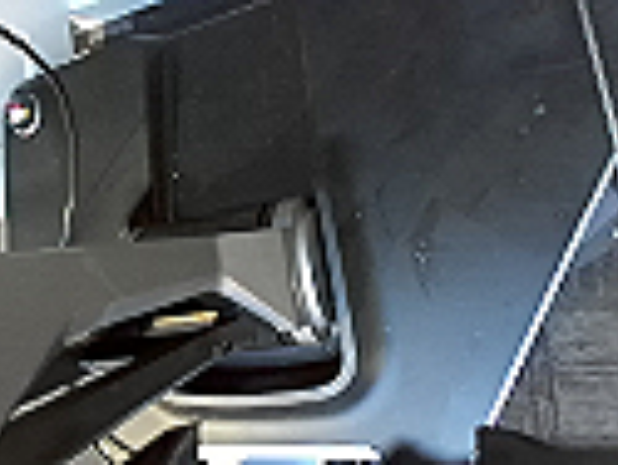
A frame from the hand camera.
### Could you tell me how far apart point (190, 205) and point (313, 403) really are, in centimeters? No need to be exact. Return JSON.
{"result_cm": 25}

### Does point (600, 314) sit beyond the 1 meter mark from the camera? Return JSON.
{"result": false}

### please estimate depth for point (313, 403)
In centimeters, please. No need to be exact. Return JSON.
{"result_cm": 40}

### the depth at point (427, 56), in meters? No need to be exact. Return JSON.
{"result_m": 0.40}

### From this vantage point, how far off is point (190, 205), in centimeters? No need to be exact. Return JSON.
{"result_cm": 48}

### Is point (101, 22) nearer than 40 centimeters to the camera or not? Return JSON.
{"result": false}

